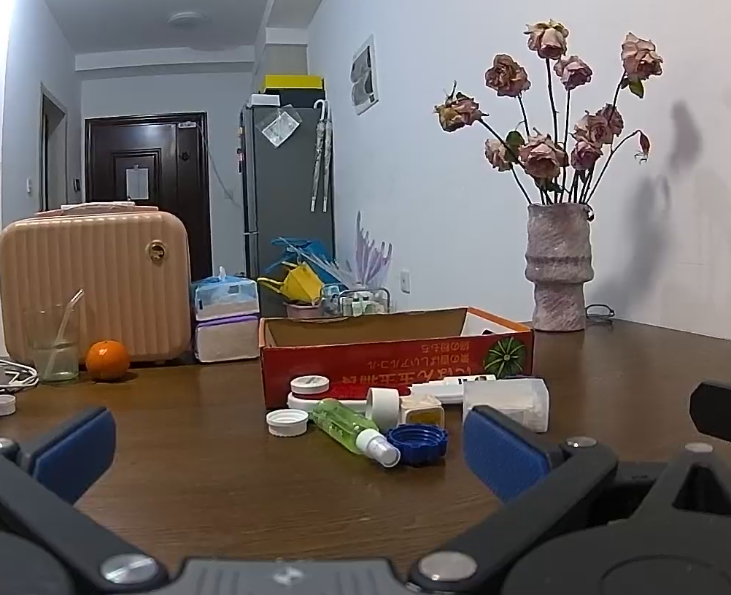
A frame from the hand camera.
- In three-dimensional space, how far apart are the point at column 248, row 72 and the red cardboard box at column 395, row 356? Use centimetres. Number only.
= 490.9
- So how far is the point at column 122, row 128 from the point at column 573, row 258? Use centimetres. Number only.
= 473.8
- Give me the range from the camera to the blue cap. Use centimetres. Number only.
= 44.5
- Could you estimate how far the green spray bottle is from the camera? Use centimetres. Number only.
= 46.7
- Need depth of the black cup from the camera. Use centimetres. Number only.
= Not in this picture
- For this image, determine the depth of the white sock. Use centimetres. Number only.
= White sock not visible
